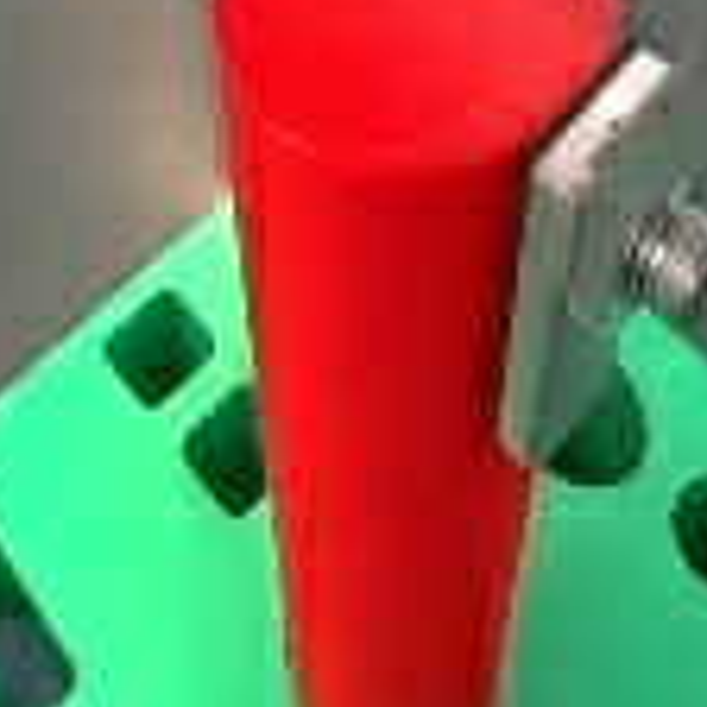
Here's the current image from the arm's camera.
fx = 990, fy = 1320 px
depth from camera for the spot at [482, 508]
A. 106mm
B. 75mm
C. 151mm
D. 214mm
C
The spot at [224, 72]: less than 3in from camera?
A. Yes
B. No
B
